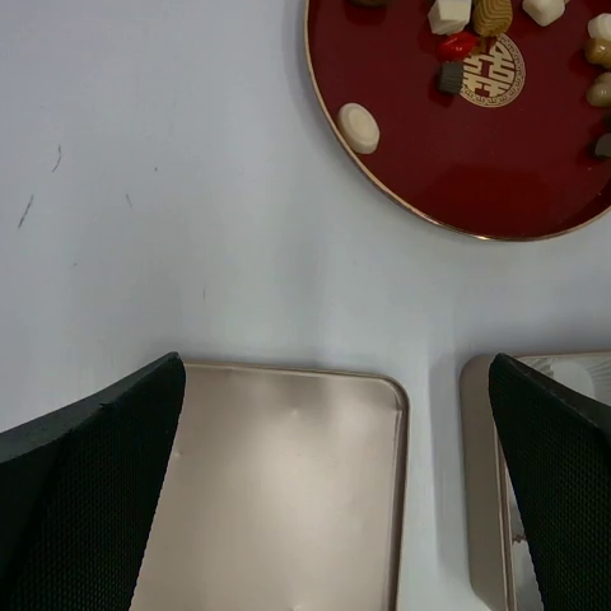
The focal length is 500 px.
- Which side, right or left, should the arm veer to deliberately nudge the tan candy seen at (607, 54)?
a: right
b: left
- a
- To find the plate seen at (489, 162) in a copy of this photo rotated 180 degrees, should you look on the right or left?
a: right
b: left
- b
